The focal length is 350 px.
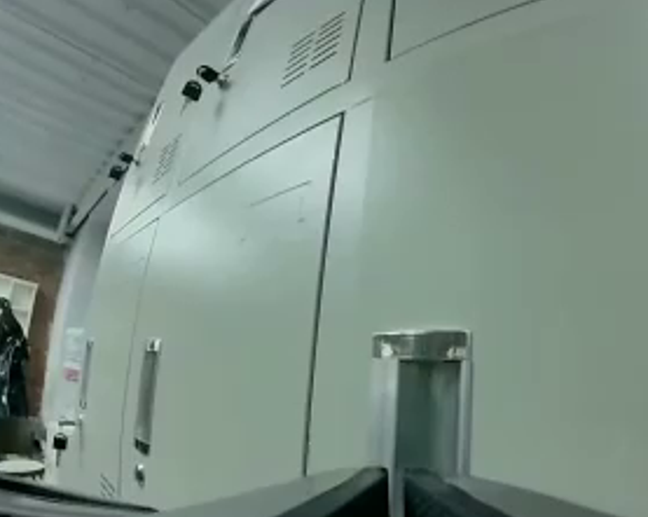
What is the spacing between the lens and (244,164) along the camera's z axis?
0.303 m

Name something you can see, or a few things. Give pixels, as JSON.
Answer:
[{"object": "handle", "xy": [417, 401]}, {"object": "thin slit", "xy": [394, 506]}]

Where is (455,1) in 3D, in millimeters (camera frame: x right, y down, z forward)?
(76, -169, 194)

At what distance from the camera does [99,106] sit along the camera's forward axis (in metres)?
2.555

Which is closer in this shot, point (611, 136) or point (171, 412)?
point (611, 136)

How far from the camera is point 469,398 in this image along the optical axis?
0.117 m

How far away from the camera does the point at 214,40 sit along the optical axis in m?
0.578

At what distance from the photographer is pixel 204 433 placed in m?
0.228

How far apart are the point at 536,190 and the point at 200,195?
30.9 cm

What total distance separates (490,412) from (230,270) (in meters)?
0.204

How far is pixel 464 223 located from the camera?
0.140m

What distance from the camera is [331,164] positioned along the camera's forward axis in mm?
217

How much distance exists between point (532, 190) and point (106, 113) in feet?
10.852

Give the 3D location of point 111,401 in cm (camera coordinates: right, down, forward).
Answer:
(-26.7, 16.5, 39.3)

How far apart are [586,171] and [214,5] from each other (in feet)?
7.326

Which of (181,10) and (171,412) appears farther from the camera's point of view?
(181,10)

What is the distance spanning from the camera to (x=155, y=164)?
0.533 meters

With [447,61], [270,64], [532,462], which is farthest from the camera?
[270,64]
